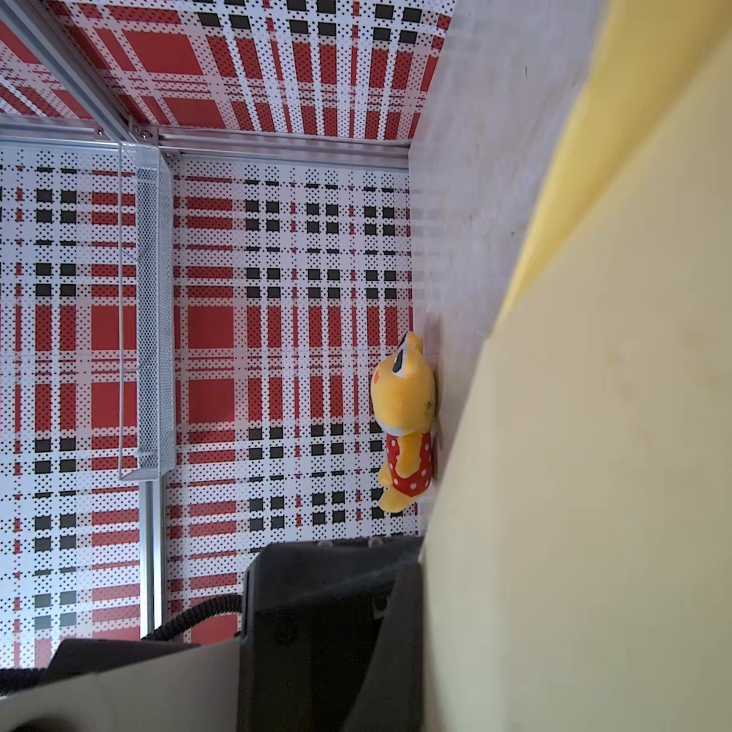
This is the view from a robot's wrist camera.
### how far till the fingertips are even with the yellow plush toy @ (406, 418)
Answer in centimetres.
roughly 35 centimetres

### Relative to the gripper, how far over to the left or right is the yellow plush toy @ (406, 418), in centimetres?
1 centimetre left

